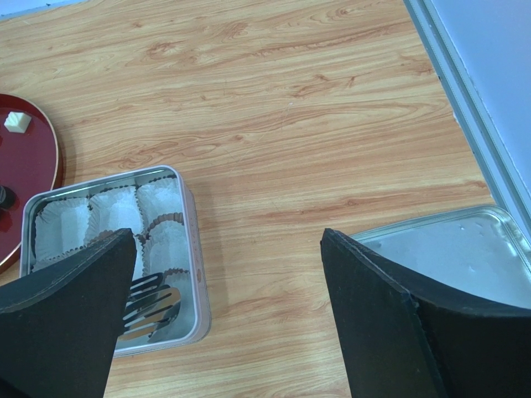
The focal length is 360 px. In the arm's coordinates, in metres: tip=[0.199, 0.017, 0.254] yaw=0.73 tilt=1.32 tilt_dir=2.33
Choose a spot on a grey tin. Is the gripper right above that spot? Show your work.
Grey tin: pixel (140, 176)
Going straight down, the gripper lands at: (262, 312)
Error right in the picture ≈ -0.129 m
Error up in the picture ≈ 0.147 m
Picture right, in the arm's axes = (cos(yaw), sin(yaw)) = (cos(0.73), sin(0.73)) = (0.745, 0.667)
Picture up, in the arm's axes = (-sin(yaw), cos(yaw)) = (-0.667, 0.745)
Move = error right * picture right + error up * picture up = -0.129 * (0.745, 0.667) + 0.147 * (-0.667, 0.745) = (-0.194, 0.023) m
Target = tip + move = (0.199, 0.017) + (-0.194, 0.023) = (0.005, 0.040) m
Length of the move = sqrt((-0.194)^2 + 0.023^2) = 0.195 m
Lined up (within 0.02 m)? 0.195 >= 0.02, so no
